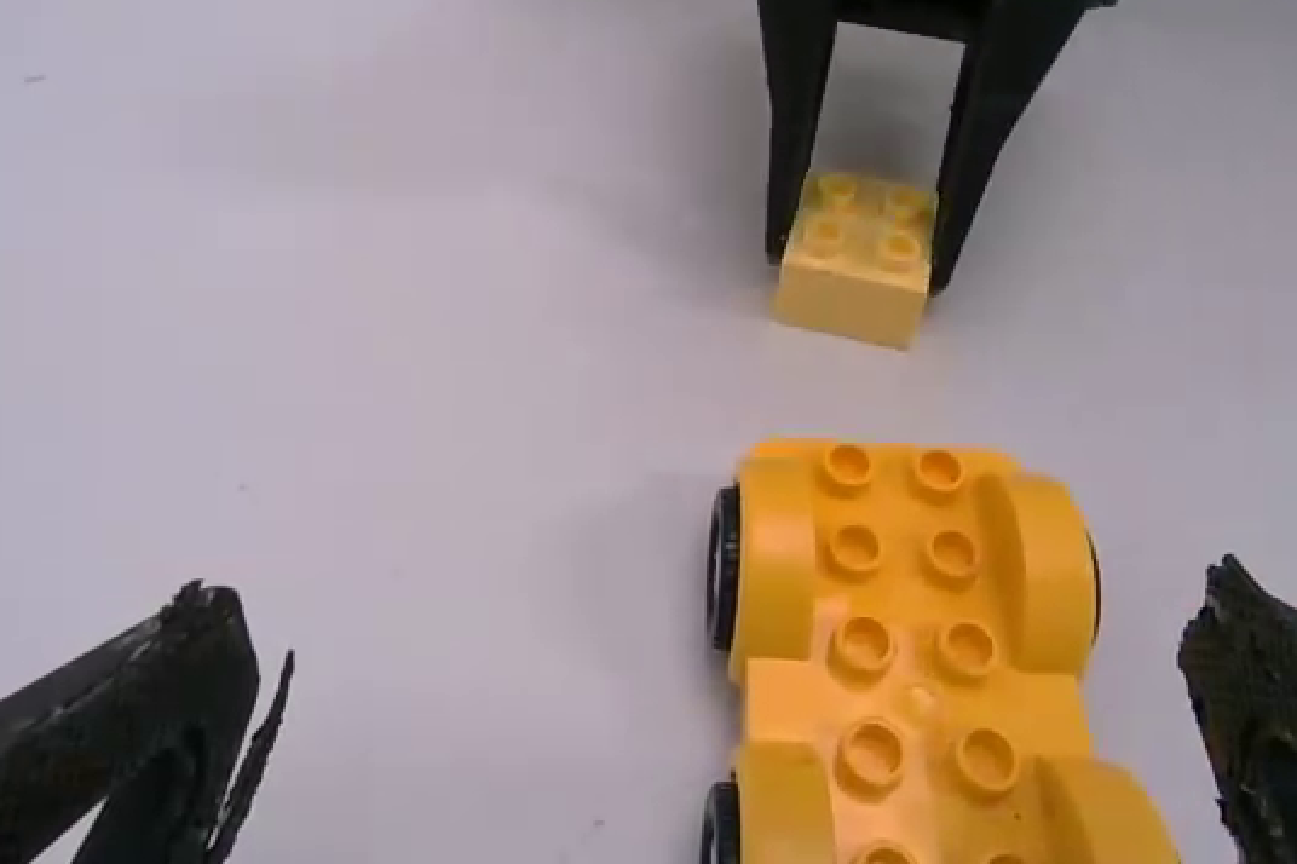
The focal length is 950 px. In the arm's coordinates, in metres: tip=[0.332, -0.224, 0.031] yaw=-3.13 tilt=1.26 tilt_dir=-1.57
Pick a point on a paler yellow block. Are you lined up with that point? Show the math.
Paler yellow block: at (857, 252)
Where the gripper would land if lowered vertically: (702, 800)
Gap right in the picture ≈ 0.035 m
Gap up in the picture ≈ 0.116 m
Picture right, in the arm's axes = (cos(yaw), sin(yaw)) = (cos(-3.13), sin(-3.13)) = (-1.000, -0.012)
Picture up, in the arm's axes = (-sin(yaw), cos(yaw)) = (0.012, -1.000)
Move = gap right × picture right + gap up × picture up = 0.035 × (-1.000, -0.012) + 0.116 × (0.012, -1.000) = (-0.034, -0.116) m
New position = tip + move = (0.332, -0.224) + (-0.034, -0.116) = (0.298, -0.340) m
Distance to move = √((-0.034)² + (-0.116)²) = 0.121 m
Lined up (within 0.02 m)? 0.121 ≥ 0.02, so no
